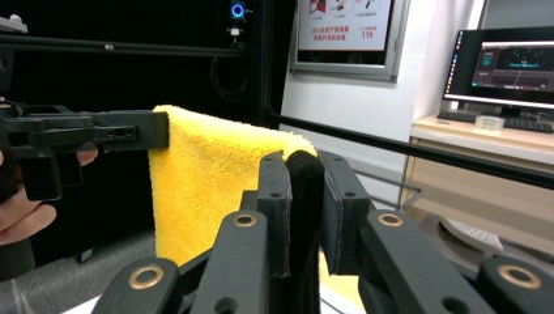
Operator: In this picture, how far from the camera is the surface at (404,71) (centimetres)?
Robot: Approximately 127 centimetres.
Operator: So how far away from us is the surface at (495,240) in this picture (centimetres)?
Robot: Approximately 151 centimetres.
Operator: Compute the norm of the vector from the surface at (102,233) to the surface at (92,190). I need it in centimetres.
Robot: Approximately 25 centimetres.
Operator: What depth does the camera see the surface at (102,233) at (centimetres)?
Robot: Approximately 143 centimetres.
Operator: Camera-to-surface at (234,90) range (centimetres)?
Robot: Approximately 154 centimetres.
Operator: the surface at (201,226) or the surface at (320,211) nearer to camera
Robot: The surface at (320,211).
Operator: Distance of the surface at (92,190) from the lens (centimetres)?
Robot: Approximately 133 centimetres.
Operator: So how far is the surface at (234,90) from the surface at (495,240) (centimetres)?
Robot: Approximately 162 centimetres.
